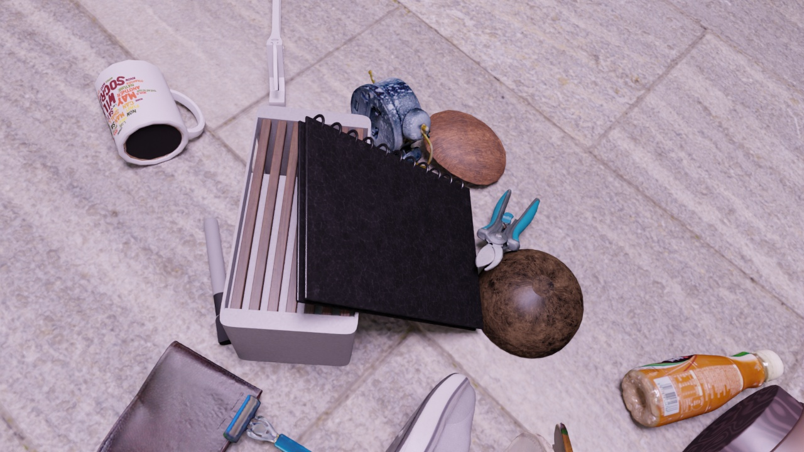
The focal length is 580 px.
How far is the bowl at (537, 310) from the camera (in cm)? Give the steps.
Opposite edges: (531, 249), (531, 358)
Actual size ≈ 11.6 cm
Size in pixels = 358 - 249 = 109 px
Depth = focal length * actual size / size in pixels = 580 * 11.6 / 109 = 61.7 cm
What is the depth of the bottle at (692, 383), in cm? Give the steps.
Opposite edges: (624, 403), (783, 363)
Actual size ≈ 16.8 cm
Size in pixels = sqrt((783 - 624)^2 + (403 - 363)^2) = 164 px
Depth = focal length * actual size / size in pixels = 580 * 16.8 / 164 = 59.4 cm
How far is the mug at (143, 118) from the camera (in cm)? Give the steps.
Opposite edges: (127, 60), (166, 161)
Actual size ≈ 12.3 cm
Size in pixels = sqrt((166 - 127)^2 + (161 - 60)^2) = 108 px
Depth = focal length * actual size / size in pixels = 580 * 12.3 / 108 = 66.1 cm
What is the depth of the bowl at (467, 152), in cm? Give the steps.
Opposite edges: (432, 150), (505, 151)
Actual size ≈ 8.8 cm
Size in pixels = sqrt((505 - 432)^2 + (151 - 150)^2) = 73 px
Depth = focal length * actual size / size in pixels = 580 * 8.8 / 73 = 69.9 cm
